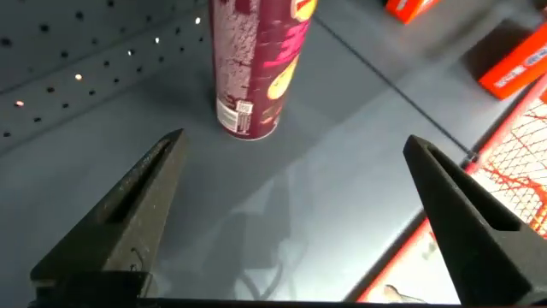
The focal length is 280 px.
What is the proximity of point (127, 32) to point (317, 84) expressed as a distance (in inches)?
7.85

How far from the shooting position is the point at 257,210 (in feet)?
0.832

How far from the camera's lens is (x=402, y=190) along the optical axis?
28.6 centimetres

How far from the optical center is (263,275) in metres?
0.233

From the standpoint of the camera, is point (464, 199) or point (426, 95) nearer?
point (464, 199)

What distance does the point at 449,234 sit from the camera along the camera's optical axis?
9.3 cm

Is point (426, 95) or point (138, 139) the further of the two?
point (426, 95)

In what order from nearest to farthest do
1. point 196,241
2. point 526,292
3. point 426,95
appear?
point 526,292
point 196,241
point 426,95

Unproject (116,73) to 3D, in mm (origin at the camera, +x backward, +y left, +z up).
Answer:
(-265, 150, 81)

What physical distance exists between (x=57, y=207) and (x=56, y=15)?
0.148m

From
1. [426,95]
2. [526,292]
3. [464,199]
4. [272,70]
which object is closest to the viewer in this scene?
[526,292]

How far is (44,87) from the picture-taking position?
23.1 cm

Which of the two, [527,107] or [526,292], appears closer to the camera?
[526,292]

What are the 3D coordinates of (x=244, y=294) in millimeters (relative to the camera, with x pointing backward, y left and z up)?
(-224, 24, -110)

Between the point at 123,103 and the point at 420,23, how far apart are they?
41.1cm

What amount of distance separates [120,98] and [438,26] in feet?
1.431

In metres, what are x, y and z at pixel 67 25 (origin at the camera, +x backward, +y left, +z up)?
(-0.208, 0.156, 0.100)

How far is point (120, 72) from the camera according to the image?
0.268m

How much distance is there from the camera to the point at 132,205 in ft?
0.289

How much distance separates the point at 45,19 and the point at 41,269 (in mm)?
210

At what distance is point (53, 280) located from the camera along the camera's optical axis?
63 mm

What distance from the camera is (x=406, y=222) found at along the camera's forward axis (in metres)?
0.272

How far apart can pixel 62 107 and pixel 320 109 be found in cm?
25.2
